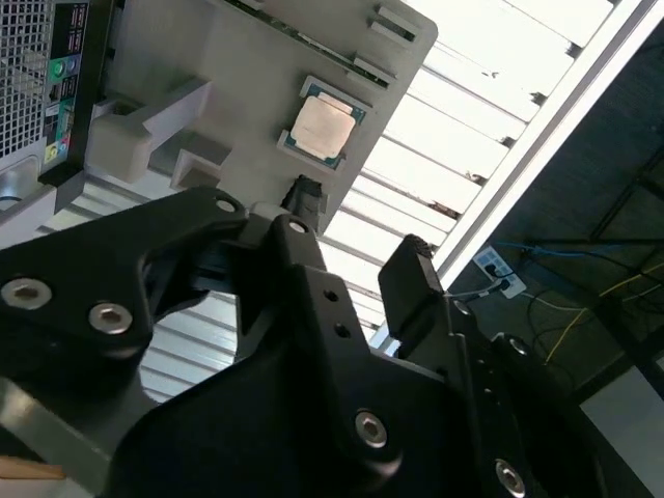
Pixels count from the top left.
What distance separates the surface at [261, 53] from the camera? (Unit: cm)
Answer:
Close to 31.5 cm.
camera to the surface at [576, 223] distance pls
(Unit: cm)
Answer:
Approximately 128.1 cm.
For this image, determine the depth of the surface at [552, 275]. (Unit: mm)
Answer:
The surface at [552, 275] sits about 1338 mm away.
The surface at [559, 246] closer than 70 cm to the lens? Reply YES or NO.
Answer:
NO
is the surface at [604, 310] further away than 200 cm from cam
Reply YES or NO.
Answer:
NO
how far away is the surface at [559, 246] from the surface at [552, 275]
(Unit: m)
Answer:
Looks like 0.120 m.
